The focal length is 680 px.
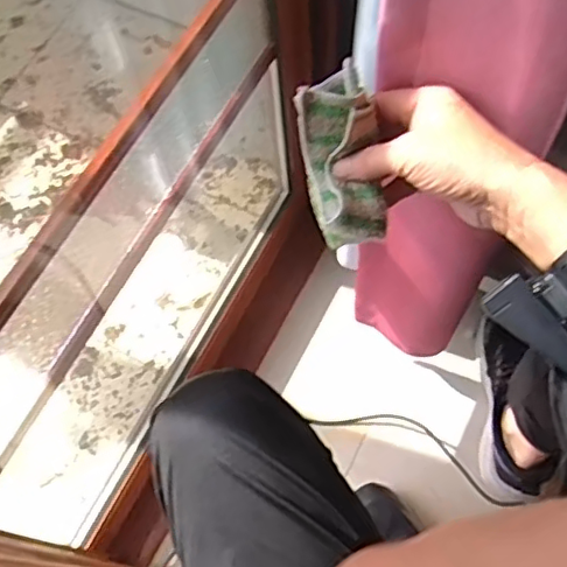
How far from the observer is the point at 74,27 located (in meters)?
1.324

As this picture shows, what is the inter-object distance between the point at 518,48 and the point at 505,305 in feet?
0.506

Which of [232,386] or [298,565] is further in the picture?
[232,386]

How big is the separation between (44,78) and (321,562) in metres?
1.092

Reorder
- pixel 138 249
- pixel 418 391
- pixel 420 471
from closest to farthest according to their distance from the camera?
pixel 138 249
pixel 420 471
pixel 418 391

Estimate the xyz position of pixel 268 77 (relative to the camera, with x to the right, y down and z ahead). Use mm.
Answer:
(-16, -230, 770)

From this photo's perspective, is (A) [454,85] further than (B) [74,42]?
No

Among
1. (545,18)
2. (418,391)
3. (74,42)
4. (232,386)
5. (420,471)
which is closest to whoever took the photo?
(545,18)

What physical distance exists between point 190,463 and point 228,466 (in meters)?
0.027

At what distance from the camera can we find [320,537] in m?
0.482

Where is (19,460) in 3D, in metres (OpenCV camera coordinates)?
(-0.363, 0.243, 0.938)

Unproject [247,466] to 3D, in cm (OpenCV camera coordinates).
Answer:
(-2.5, 13.0, 48.5)

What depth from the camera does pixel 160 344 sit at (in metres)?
1.046

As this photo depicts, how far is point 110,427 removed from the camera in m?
0.994

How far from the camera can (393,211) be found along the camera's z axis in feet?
2.093

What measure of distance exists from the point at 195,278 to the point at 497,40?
74.1cm

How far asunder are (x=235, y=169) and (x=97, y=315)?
590mm

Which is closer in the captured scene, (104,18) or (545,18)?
(545,18)

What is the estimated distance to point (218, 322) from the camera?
89.9cm

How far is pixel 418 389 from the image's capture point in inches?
37.75

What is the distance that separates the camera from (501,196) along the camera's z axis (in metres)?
0.415

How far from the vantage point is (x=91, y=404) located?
3.297 feet

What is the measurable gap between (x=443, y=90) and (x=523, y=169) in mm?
83
